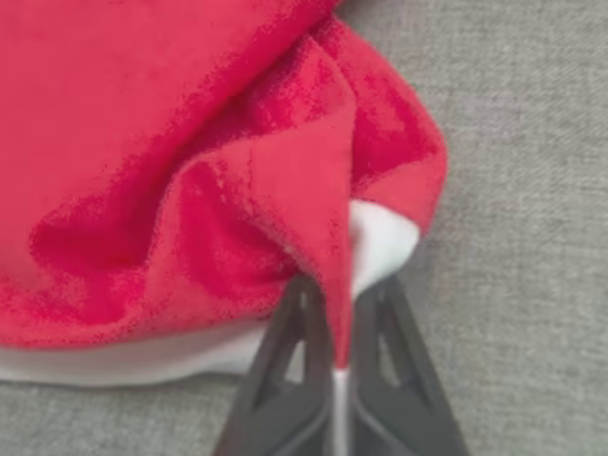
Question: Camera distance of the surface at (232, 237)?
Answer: Around 10.5 cm

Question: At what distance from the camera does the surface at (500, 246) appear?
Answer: Around 11.2 cm

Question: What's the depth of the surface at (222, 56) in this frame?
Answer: Around 12.5 cm

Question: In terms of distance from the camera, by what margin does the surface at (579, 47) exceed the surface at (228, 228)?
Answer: Around 2.7 cm

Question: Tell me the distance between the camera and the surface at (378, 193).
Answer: Around 10.4 cm

